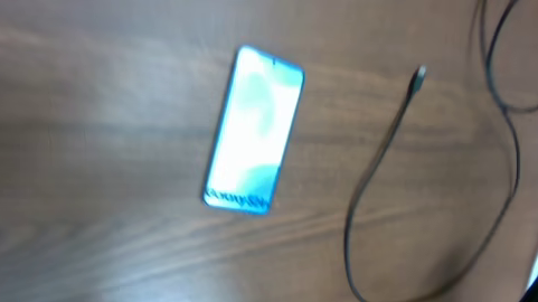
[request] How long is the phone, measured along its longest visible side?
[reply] Approx. 15.5 cm
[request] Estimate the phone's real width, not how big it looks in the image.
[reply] Approx. 7.3 cm
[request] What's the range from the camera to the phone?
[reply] Approx. 35.1 cm
